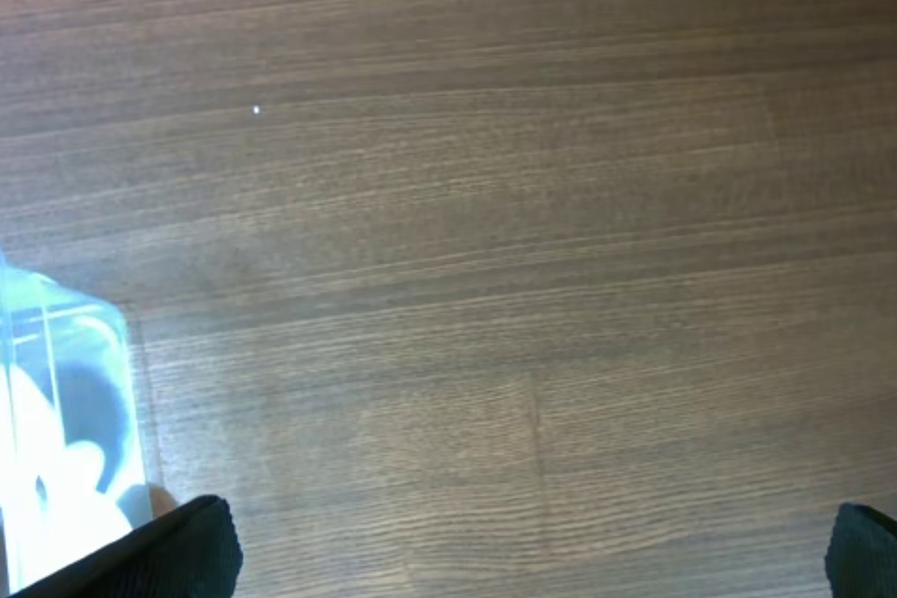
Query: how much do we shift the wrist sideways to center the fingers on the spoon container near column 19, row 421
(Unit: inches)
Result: left 10.7
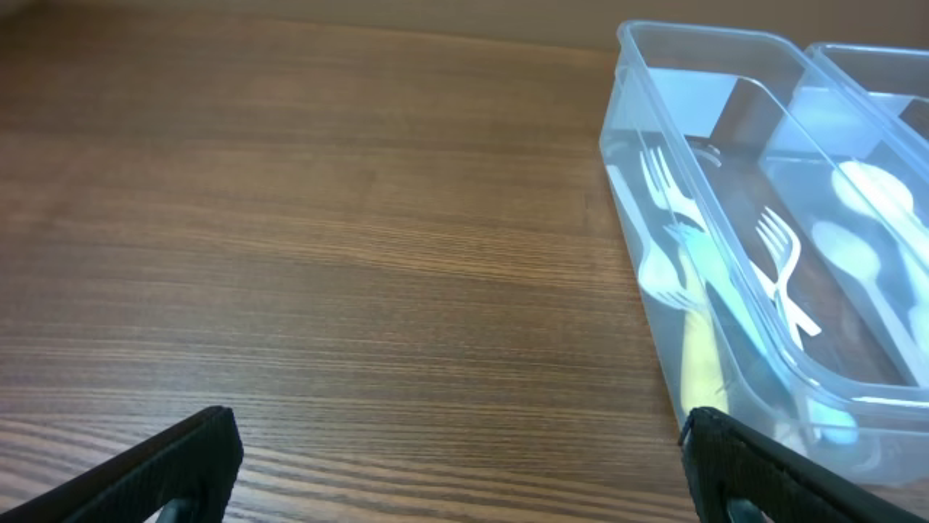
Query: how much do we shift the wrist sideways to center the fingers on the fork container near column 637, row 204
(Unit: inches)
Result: right 4.4
